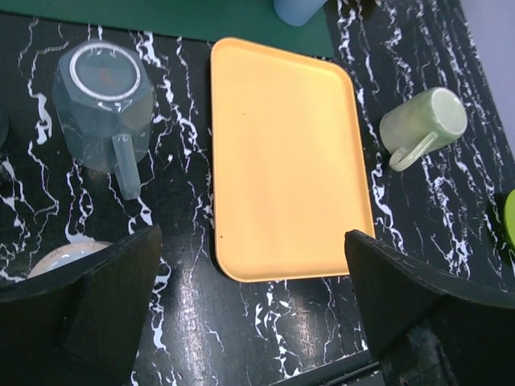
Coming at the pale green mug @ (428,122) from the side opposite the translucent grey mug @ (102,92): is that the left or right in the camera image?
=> Right.
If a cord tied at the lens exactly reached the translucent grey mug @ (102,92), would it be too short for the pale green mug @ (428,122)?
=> Yes.
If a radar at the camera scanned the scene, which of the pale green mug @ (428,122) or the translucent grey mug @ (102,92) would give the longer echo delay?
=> The pale green mug.
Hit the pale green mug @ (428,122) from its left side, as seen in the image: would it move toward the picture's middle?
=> No.
